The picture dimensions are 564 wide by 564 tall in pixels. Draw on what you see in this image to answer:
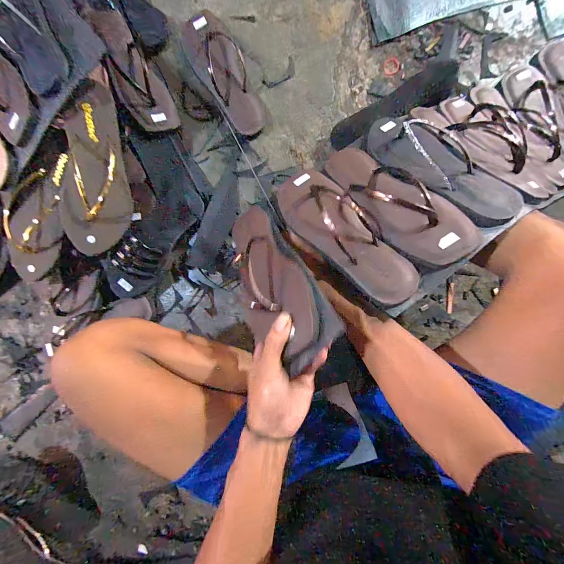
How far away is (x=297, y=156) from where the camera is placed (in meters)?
0.546

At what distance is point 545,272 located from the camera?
32.8 cm

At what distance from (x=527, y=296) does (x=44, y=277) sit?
744mm

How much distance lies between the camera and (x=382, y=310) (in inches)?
13.02

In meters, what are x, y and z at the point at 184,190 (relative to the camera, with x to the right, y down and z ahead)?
(-0.185, -0.174, 0.531)

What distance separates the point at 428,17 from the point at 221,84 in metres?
0.415

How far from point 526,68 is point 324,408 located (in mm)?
701

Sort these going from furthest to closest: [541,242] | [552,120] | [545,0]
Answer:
[545,0] → [552,120] → [541,242]

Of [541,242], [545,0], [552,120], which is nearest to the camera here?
[541,242]

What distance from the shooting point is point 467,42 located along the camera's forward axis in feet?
1.743

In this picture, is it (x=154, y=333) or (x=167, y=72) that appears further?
(x=167, y=72)

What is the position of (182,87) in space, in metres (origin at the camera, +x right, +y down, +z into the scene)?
(-0.191, -0.374, 0.534)

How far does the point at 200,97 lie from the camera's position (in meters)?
0.540

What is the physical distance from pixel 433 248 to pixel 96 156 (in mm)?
510

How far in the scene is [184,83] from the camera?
1.751 ft

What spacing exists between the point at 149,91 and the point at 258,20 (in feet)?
0.829

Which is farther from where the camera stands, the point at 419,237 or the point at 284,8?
the point at 284,8

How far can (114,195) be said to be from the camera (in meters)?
0.452

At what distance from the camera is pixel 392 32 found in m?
0.532

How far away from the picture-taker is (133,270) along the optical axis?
0.513m

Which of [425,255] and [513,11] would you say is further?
[513,11]

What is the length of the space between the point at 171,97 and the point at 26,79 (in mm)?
213

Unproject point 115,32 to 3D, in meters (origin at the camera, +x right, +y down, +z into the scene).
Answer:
(-0.291, -0.437, 0.487)
